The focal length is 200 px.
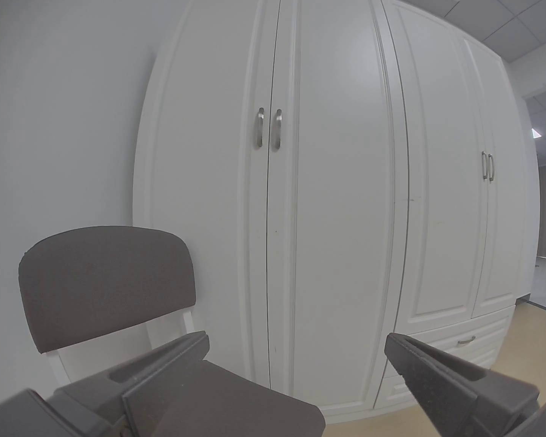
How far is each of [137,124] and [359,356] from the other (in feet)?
3.78

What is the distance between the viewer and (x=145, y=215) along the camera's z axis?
512 millimetres

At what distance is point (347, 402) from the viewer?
0.49m

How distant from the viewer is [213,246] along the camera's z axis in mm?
504

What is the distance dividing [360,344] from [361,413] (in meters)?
0.39

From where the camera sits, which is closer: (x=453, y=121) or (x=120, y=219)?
(x=453, y=121)

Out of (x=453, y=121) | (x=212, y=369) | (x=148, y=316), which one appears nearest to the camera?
(x=148, y=316)

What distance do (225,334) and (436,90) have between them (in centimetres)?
105.0

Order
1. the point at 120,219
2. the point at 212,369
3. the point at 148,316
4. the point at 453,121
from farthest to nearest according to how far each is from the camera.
the point at 120,219 → the point at 453,121 → the point at 212,369 → the point at 148,316

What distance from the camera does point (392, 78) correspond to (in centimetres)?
48.0

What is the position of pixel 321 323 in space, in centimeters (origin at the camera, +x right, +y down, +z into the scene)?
(13.5, 29.8, 49.5)

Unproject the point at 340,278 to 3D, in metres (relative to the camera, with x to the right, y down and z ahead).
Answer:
(0.182, 0.162, 0.492)

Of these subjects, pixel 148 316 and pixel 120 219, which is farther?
pixel 120 219

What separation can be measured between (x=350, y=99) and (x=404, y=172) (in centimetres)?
26.1

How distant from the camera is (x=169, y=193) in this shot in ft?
1.67

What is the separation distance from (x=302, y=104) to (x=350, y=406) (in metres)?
1.03

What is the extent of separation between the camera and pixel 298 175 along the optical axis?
494 millimetres

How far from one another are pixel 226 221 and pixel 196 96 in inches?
14.61

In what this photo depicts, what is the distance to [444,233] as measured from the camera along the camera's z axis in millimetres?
478

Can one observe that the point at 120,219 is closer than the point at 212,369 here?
No

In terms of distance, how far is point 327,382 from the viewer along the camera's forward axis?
1.628 ft

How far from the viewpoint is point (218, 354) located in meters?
0.51

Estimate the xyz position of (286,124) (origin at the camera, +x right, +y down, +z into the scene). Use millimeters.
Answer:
(30, -248, 495)
